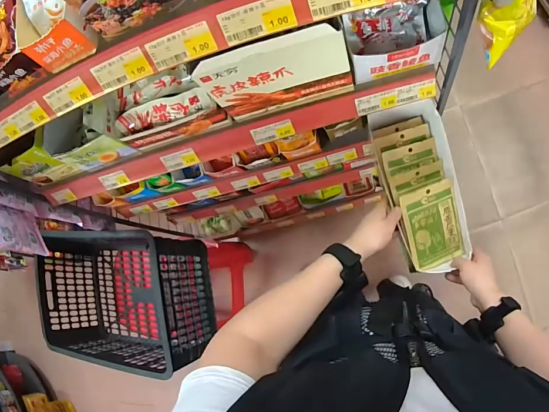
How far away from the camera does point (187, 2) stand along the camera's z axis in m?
0.24

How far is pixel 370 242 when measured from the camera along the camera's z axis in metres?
0.47

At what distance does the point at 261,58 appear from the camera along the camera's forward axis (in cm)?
35.4

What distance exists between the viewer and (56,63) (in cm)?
28.0

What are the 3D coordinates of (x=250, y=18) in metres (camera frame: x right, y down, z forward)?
(-0.024, -0.142, 0.255)

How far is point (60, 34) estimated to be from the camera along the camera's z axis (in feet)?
0.80

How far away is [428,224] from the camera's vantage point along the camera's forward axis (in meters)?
0.54

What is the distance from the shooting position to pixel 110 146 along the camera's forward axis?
476 mm

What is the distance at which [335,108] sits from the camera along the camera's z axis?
479mm

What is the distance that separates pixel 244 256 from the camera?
1387 millimetres

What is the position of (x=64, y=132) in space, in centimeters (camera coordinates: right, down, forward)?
(-35.2, -9.4, 51.3)

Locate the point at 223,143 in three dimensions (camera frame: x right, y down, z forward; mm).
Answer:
(-77, -88, 529)
